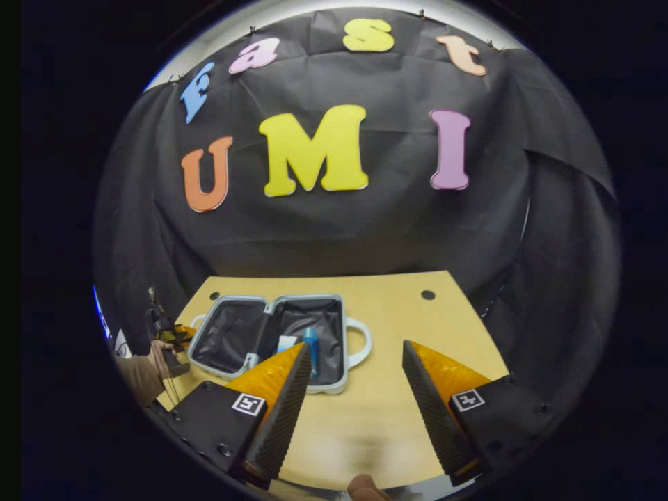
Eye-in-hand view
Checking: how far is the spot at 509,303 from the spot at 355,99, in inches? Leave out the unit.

50.5

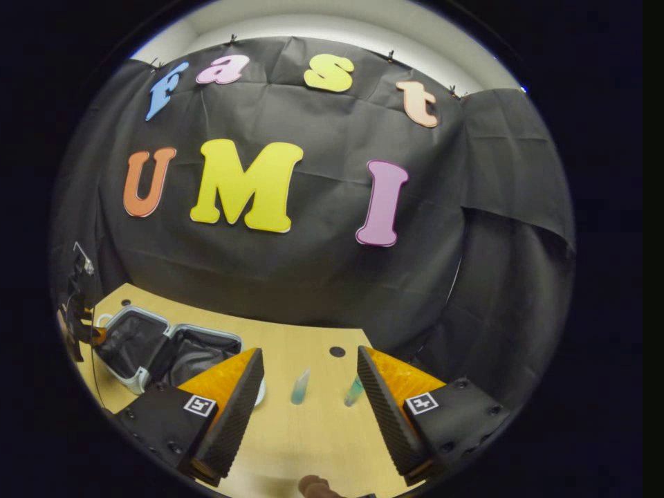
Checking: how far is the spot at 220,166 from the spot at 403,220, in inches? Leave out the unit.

28.1

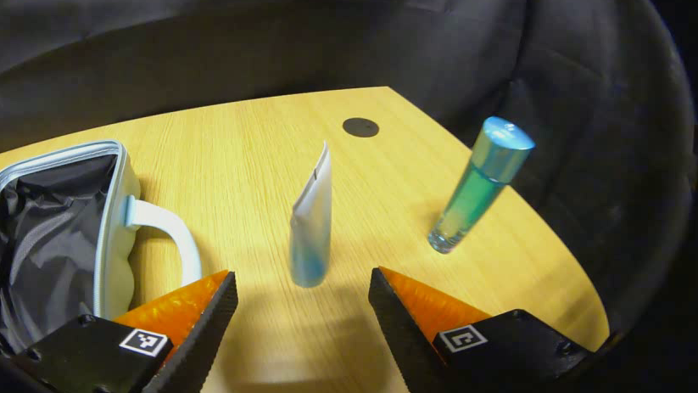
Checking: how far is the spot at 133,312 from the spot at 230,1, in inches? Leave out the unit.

16.0

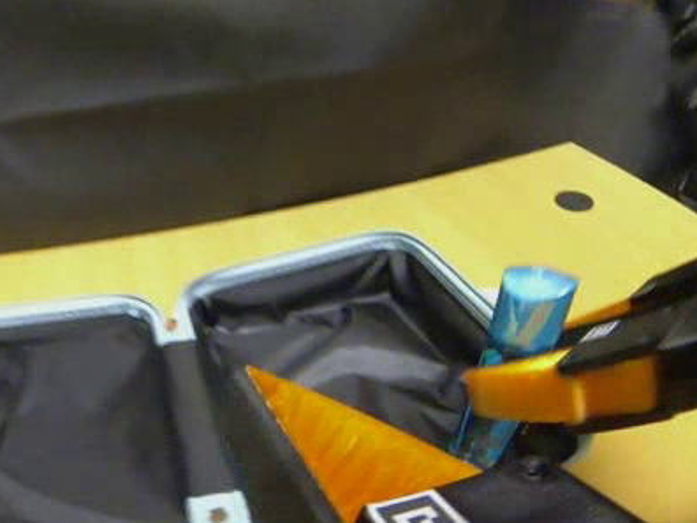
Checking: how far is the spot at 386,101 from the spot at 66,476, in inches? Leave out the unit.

20.8

